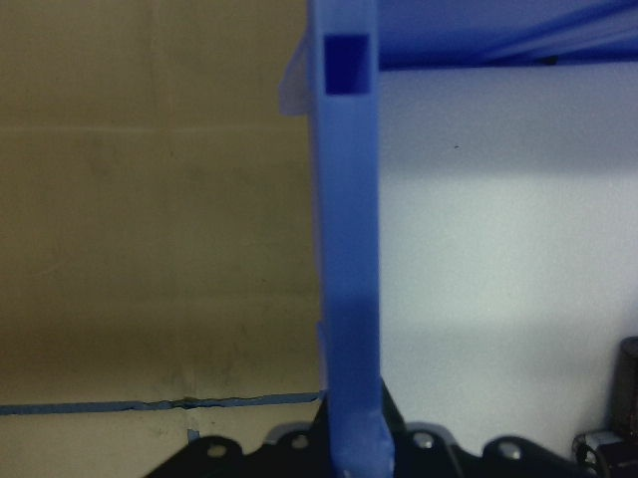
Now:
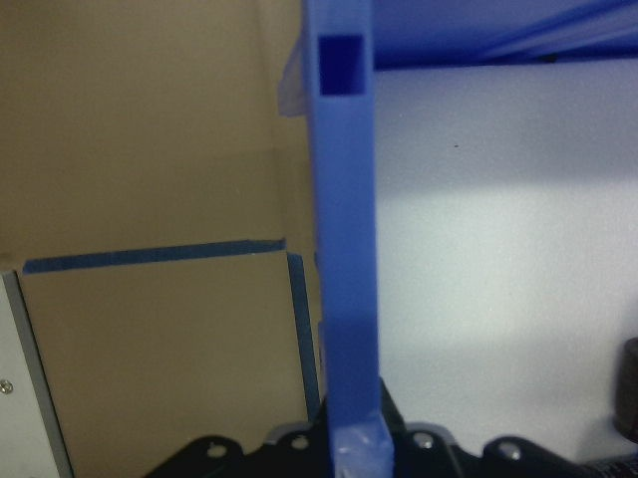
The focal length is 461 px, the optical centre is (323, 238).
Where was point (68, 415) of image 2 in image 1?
out of view
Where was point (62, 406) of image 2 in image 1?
out of view
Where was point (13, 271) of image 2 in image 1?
out of view
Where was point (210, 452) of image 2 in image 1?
on the gripper
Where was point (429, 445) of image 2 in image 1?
on the gripper
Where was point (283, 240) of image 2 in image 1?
out of view
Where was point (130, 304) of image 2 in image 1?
out of view
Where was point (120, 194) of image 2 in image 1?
out of view
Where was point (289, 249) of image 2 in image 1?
out of view
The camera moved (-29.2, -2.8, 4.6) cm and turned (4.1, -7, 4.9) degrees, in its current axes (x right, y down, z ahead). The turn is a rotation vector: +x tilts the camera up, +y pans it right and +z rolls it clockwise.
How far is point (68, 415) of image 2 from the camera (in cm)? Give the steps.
Match in image 1: out of view, so can't triangulate
Depth ≈ 33.7 cm
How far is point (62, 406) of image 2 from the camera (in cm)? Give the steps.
Match in image 1: out of view, so can't triangulate
Depth ≈ 33.5 cm
